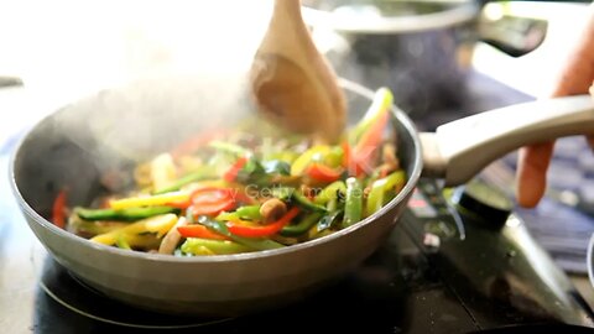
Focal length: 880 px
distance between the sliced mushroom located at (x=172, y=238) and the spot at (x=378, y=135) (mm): 172
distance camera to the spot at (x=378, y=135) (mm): 622
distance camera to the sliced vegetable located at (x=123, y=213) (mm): 558
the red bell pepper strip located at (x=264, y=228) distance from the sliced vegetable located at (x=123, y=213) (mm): 95
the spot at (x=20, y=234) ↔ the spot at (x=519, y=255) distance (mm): 338
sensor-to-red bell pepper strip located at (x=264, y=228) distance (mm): 530
